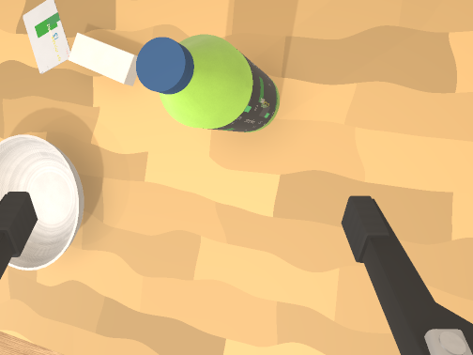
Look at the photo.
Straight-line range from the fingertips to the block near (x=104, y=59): 0.360 meters.
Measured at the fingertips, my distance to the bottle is 0.130 meters.
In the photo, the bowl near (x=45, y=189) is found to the left of the gripper.
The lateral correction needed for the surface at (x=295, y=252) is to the right.
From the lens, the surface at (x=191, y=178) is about 0.427 meters away.
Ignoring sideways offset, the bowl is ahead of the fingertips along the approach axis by 0.281 meters.
